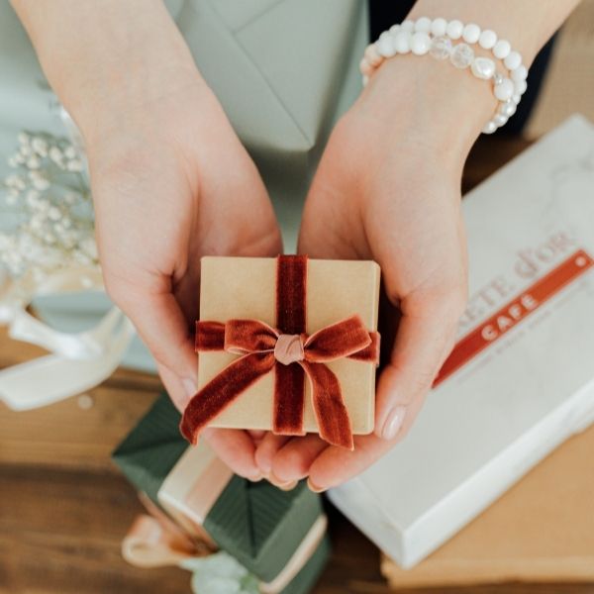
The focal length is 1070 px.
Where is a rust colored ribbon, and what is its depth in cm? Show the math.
Location: (283, 362)
Edge pixels: (184, 412), (376, 333)
Size in pixels = √((376 − 184)² + (412 − 333)²) = 208 px
True size ≈ 8.0 cm
Depth = focal length × true size ÷ size in pixels = 1070 × 8.0 ÷ 208 = 41.2 cm
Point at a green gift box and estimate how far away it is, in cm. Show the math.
Location: (226, 503)
Edge pixels: (129, 436), (321, 568)
Size in pixels = √((321 − 129)² + (568 − 436)²) = 233 px
True size ≈ 11.5 cm
Depth = focal length × true size ÷ size in pixels = 1070 × 11.5 ÷ 233 = 52.8 cm
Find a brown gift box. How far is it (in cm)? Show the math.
Location: (321, 312)
Edge pixels: (202, 288), (374, 371)
Size in pixels = √((374 − 202)² + (371 − 288)²) = 191 px
True size ≈ 7.5 cm
Depth = focal length × true size ÷ size in pixels = 1070 × 7.5 ÷ 191 = 42.0 cm
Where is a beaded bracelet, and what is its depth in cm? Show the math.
Location: (456, 54)
Edge pixels: (383, 33), (526, 84)
Size in pixels = √((526 − 383)² + (84 − 33)²) = 152 px
True size ≈ 6.5 cm
Depth = focal length × true size ÷ size in pixels = 1070 × 6.5 ÷ 152 = 45.8 cm
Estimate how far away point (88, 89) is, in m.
0.457
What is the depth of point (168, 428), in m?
0.541
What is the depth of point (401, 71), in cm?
46.3
